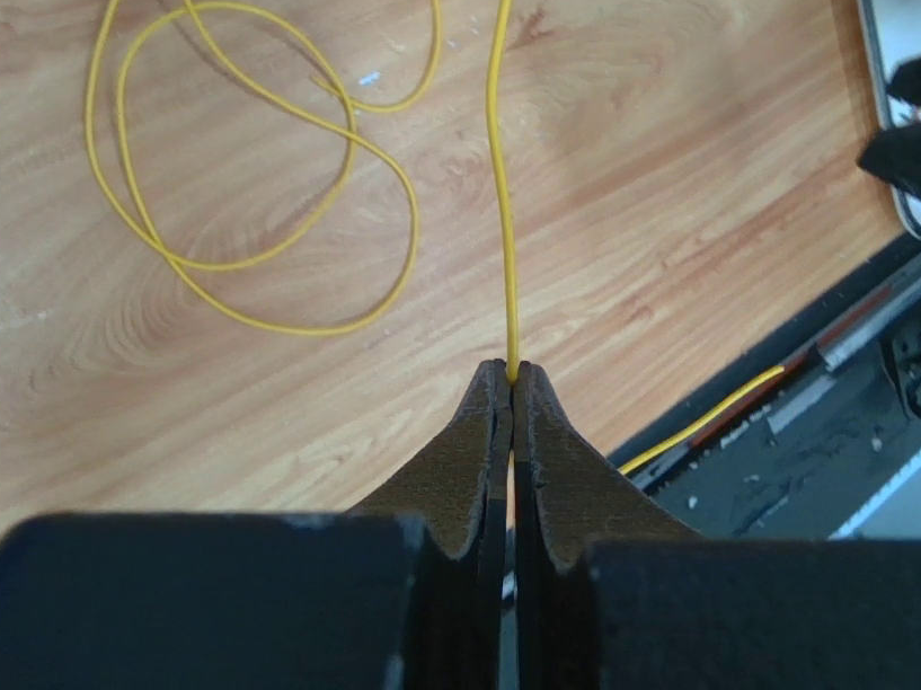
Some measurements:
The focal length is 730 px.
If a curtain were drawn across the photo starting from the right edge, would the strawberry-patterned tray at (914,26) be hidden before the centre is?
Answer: yes
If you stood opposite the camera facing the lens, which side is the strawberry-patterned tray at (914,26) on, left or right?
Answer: left
